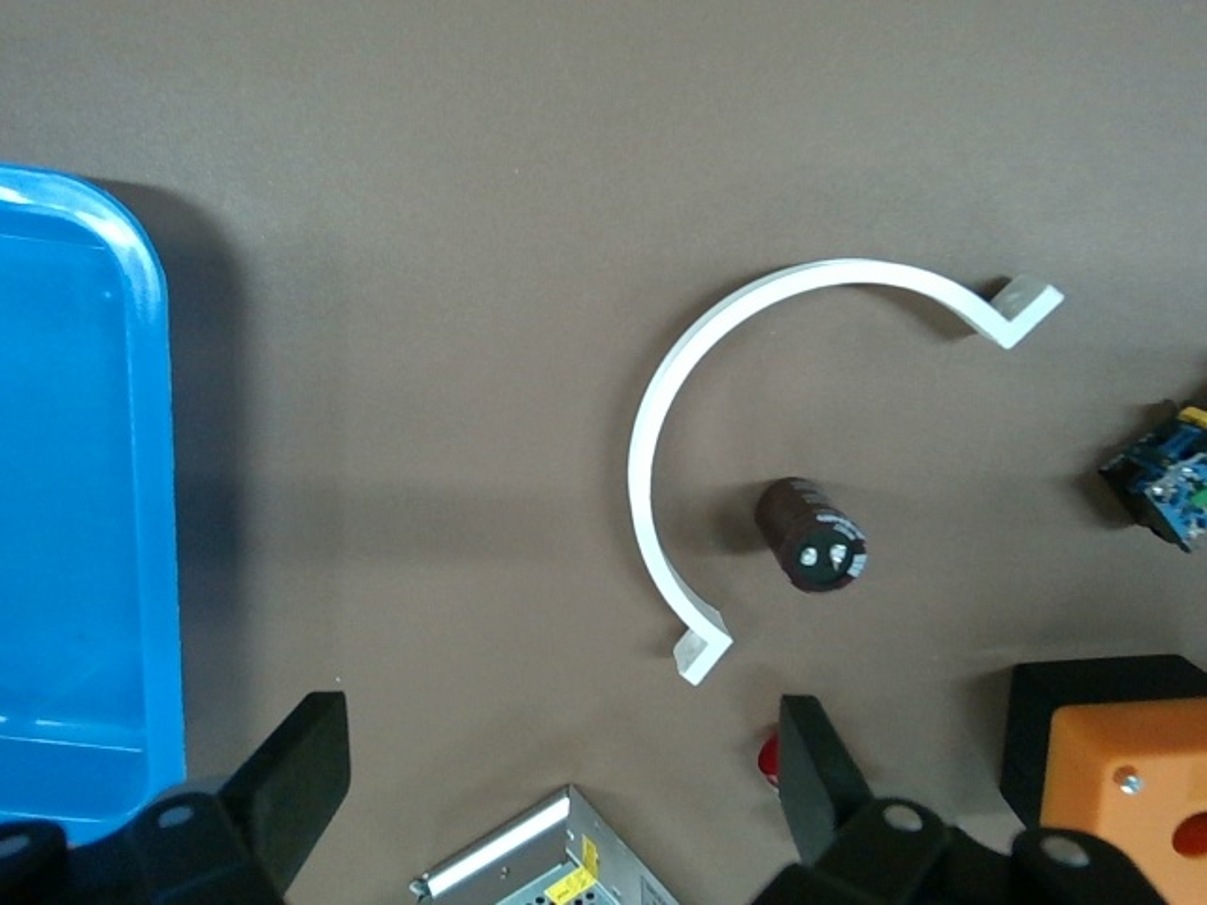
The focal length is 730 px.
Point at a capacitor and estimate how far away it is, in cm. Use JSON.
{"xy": [815, 542], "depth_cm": 25.3}
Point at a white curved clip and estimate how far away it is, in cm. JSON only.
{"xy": [1004, 319], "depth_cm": 25.4}
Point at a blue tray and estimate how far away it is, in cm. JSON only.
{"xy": [89, 632], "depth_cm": 30.8}
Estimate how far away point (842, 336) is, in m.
0.281
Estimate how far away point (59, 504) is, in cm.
29.2
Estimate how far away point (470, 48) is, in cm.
25.2
